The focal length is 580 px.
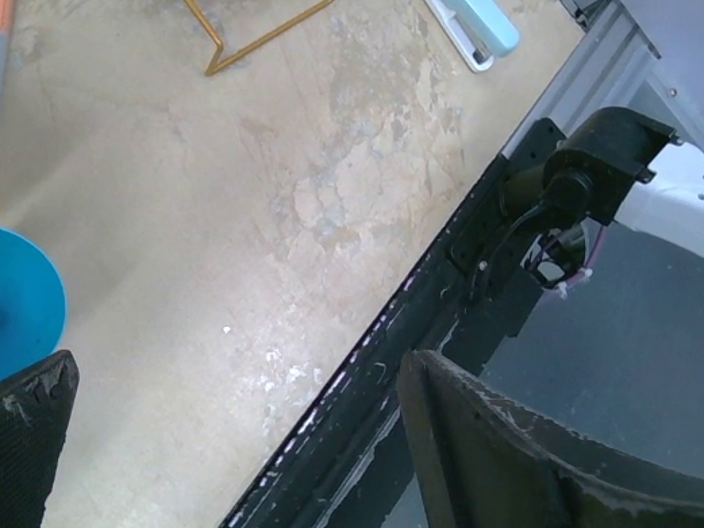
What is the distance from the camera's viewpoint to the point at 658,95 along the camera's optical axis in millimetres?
729

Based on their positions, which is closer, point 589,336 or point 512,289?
point 512,289

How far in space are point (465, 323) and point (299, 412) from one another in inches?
7.17

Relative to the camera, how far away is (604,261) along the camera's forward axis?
655 mm

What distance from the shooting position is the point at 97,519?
40.3 cm

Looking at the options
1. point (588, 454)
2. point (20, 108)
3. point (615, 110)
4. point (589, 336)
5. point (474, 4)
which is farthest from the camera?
point (589, 336)

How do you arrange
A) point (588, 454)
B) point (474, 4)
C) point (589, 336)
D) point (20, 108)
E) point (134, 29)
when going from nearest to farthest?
point (588, 454) → point (20, 108) → point (134, 29) → point (474, 4) → point (589, 336)

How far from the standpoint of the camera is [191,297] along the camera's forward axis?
451mm

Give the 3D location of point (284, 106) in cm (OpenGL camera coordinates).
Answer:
(-6.0, 13.9, -50.7)

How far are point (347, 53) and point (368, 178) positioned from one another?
0.119m

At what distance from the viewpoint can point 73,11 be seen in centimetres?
42.9

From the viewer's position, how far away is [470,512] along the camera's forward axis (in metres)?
0.116

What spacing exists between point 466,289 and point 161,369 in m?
0.294

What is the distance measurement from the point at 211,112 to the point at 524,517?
44.1 cm

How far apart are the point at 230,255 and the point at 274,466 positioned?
0.575ft

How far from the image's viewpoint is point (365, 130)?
54.3cm

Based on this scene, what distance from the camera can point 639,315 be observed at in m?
0.670

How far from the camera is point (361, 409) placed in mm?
508

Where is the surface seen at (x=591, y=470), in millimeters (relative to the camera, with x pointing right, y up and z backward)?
(32, -28, -82)

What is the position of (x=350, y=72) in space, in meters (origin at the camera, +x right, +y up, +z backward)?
(-0.003, 0.178, -0.542)

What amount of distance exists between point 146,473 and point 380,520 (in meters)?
0.204

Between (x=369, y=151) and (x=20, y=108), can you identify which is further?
(x=369, y=151)

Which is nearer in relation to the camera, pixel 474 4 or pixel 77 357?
pixel 77 357
